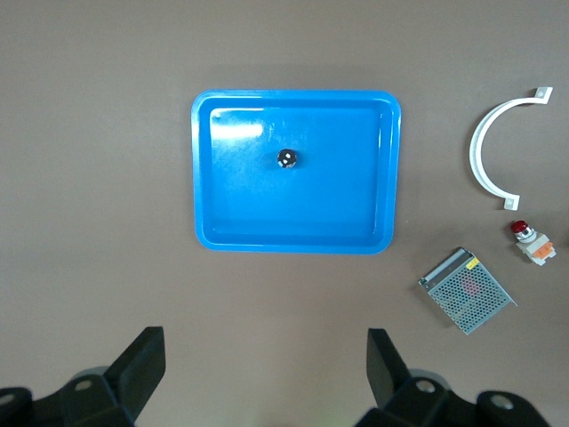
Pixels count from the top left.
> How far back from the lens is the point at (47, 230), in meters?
0.62 m from the camera.
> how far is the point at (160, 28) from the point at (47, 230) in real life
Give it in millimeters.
Straight line: 410 mm.
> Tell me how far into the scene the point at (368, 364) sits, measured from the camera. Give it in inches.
Roughly 6 in.
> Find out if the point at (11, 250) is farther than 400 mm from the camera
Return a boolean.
true
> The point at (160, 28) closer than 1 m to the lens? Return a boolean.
true
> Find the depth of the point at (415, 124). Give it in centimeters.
I'd say 57 cm.
